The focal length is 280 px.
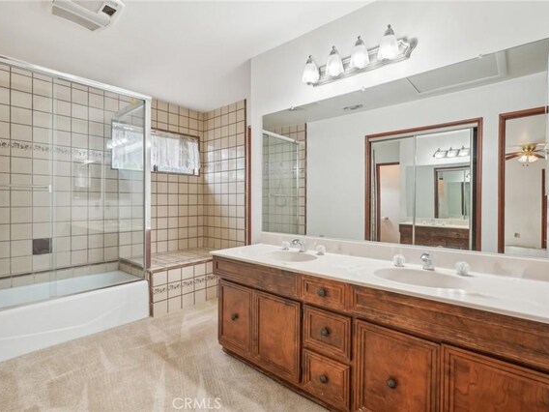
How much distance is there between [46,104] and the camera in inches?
107

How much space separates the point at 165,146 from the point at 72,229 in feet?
4.64

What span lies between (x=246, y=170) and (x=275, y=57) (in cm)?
129

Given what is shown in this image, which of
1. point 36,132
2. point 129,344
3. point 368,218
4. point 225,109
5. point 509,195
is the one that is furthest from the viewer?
point 225,109

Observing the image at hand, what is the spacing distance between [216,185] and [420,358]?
310 centimetres

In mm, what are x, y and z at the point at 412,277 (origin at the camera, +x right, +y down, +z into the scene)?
(766, 395, 1548)

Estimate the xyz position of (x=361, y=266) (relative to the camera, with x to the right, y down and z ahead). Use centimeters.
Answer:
(51, 35, 162)

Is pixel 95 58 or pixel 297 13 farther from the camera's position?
pixel 95 58

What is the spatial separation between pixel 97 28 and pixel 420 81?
7.34 feet

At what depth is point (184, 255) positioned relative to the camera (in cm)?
342

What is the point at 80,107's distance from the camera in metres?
2.84

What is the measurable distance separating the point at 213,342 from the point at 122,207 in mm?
1816

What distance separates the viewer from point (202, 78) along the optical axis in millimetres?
2872

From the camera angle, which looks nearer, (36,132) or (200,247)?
(36,132)

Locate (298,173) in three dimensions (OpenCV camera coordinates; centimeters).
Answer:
(19, -27, 228)

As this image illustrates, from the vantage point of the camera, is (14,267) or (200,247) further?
(200,247)

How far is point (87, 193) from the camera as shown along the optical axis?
9.63 feet

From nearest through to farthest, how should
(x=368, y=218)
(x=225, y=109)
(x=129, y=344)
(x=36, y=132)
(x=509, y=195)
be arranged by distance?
1. (x=509, y=195)
2. (x=368, y=218)
3. (x=129, y=344)
4. (x=36, y=132)
5. (x=225, y=109)

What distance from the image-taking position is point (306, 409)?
5.05 feet

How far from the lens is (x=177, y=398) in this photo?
5.30 feet

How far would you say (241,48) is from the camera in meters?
2.34

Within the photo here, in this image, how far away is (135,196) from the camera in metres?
3.02

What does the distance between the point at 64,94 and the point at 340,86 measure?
265 cm
